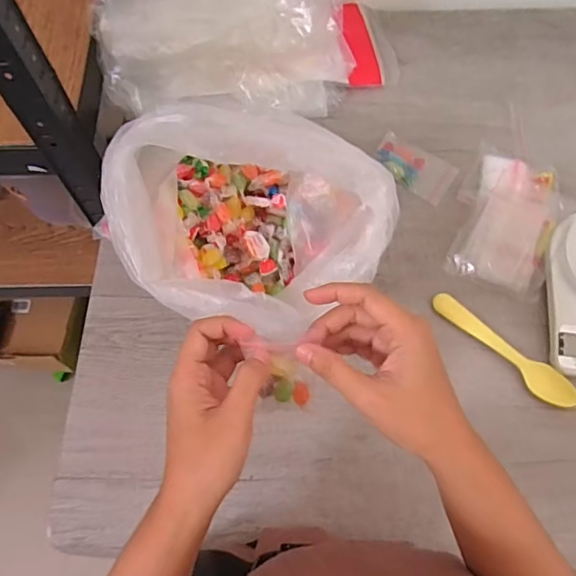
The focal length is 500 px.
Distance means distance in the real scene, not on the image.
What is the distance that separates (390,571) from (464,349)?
0.261 metres

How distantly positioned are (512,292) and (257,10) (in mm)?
427

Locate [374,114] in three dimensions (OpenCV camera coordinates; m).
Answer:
(0.110, -0.221, 0.645)

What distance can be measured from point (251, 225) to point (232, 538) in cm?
29.2

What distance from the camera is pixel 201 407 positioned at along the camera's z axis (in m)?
0.294

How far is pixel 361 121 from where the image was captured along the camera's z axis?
25.13 inches

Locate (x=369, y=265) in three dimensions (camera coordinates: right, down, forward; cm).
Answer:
(6.6, -1.9, 41.4)

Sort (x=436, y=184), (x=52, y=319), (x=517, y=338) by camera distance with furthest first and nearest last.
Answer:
(x=52, y=319) > (x=436, y=184) > (x=517, y=338)

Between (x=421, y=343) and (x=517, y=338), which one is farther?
(x=517, y=338)

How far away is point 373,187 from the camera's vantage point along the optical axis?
39.7 cm

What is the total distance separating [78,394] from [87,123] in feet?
0.990

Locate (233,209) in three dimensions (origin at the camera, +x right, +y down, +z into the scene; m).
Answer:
(-0.055, -0.079, 0.503)

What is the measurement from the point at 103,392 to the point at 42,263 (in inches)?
20.75

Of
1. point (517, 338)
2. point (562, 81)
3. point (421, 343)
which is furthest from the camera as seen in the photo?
point (562, 81)

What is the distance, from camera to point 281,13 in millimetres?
588

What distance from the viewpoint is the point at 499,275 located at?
1.759 feet

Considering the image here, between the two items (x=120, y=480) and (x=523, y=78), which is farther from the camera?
(x=523, y=78)

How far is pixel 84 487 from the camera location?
1.506 feet

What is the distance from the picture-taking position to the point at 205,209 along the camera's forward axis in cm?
50.1

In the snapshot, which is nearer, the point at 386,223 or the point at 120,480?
the point at 386,223

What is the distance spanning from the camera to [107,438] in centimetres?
47.4

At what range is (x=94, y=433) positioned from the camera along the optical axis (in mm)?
472

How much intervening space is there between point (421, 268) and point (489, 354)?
110 millimetres
